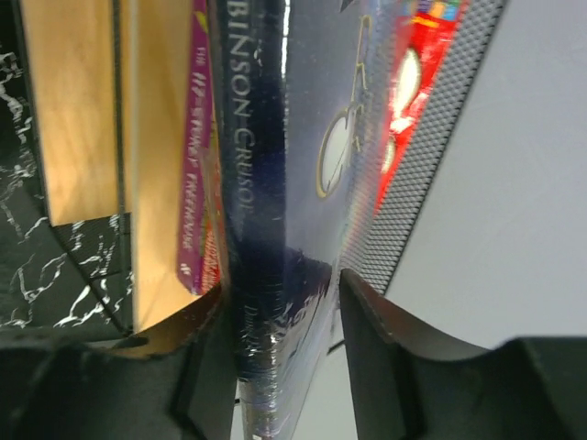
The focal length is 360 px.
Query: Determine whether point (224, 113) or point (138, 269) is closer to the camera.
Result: point (224, 113)
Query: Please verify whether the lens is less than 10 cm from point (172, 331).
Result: Yes
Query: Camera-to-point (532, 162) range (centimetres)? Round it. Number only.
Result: 33
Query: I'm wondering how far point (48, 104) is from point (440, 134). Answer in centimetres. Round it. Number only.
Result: 28
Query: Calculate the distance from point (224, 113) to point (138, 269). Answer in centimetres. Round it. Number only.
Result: 15
